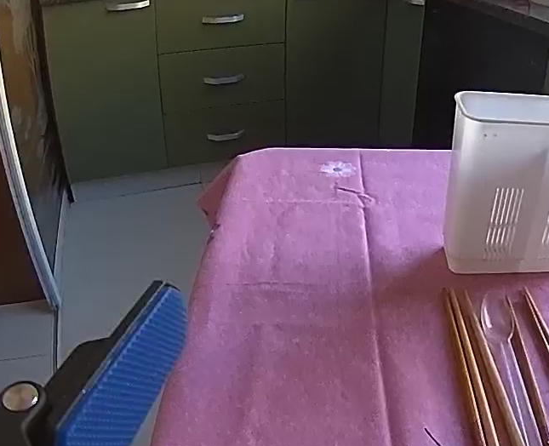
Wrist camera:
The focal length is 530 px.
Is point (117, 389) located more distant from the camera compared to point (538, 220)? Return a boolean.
False
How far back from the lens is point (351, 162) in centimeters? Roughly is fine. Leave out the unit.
66
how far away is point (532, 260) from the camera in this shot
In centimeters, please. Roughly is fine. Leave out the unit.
44
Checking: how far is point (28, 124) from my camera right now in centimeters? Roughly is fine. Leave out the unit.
146
